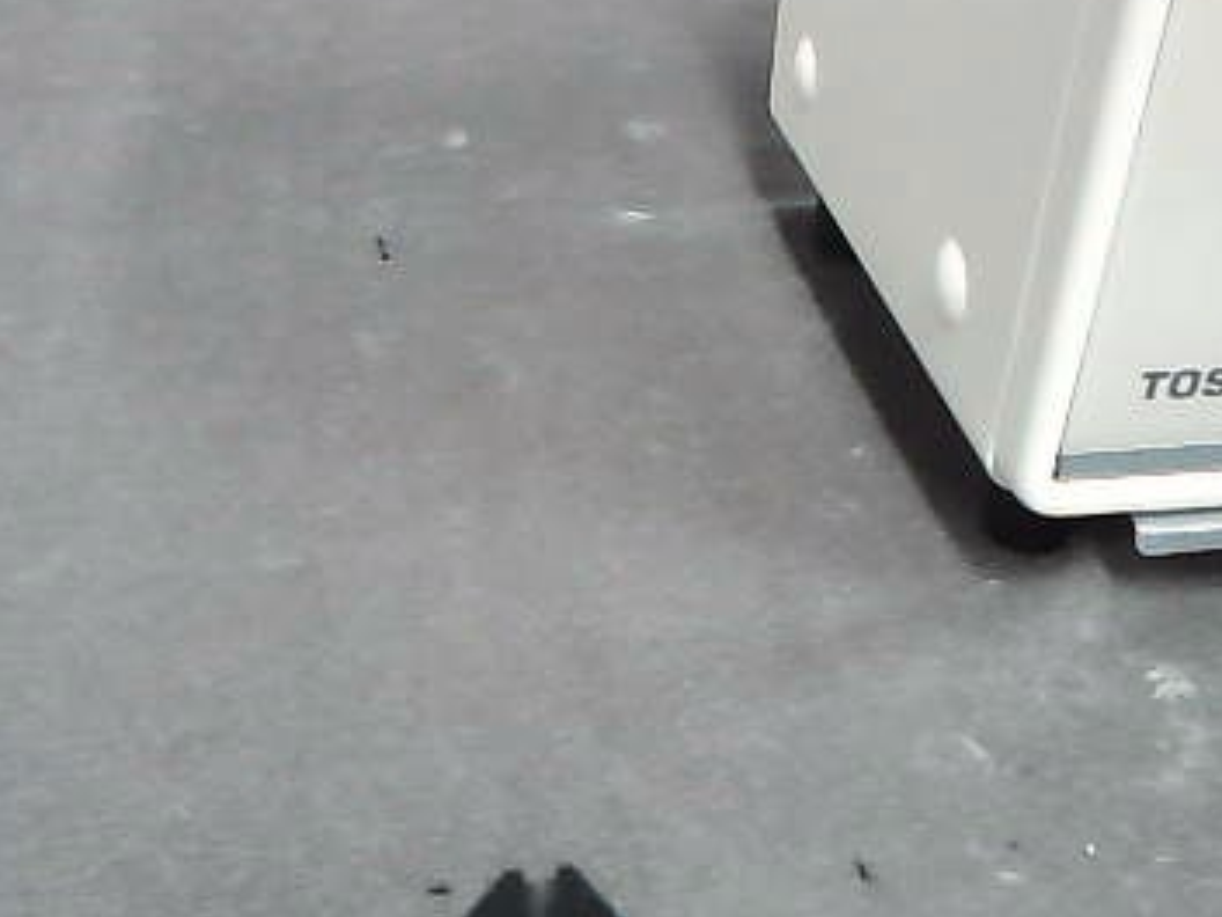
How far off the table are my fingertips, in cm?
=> The tips are 11.4cm up.
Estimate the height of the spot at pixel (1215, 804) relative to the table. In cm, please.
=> Its height is 0.0cm.
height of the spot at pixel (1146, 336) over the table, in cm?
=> Its height is 6.5cm.
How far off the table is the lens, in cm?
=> It's 21.1cm up.
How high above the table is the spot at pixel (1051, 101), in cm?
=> Its height is 10.5cm.
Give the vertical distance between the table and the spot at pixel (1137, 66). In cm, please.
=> Its height is 11.8cm.
